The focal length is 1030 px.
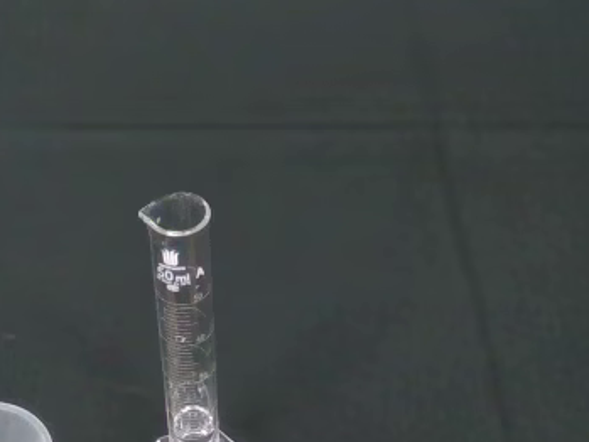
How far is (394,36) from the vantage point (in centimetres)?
89.9

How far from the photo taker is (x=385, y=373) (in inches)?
24.68

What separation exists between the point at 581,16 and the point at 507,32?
3.07 inches

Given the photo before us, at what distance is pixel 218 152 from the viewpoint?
30.54 inches

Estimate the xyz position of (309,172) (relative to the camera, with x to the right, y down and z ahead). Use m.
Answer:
(0.011, -0.036, 0.760)

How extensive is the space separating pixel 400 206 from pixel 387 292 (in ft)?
0.28

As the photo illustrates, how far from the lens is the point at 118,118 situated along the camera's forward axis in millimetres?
802

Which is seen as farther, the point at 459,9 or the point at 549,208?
the point at 459,9

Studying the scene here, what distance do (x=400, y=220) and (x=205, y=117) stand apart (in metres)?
0.18

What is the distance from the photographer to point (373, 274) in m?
0.69

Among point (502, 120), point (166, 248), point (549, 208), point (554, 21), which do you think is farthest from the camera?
point (554, 21)

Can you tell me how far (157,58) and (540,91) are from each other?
0.32 metres

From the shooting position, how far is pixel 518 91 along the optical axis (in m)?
0.84

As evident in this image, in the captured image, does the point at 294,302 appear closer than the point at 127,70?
Yes

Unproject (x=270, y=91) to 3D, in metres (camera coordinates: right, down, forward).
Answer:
(-0.019, -0.106, 0.835)

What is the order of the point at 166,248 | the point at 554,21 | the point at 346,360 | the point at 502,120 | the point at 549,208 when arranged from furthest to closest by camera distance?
the point at 554,21 → the point at 502,120 → the point at 549,208 → the point at 346,360 → the point at 166,248

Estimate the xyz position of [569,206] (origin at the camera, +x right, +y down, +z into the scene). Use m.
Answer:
(0.197, -0.011, 0.741)

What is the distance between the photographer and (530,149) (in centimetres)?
78.8

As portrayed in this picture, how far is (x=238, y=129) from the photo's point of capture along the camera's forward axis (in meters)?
0.80

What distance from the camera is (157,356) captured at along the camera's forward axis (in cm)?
63.1

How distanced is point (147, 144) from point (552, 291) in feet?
1.04

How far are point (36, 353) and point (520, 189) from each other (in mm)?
358

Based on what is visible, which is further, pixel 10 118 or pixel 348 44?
pixel 348 44
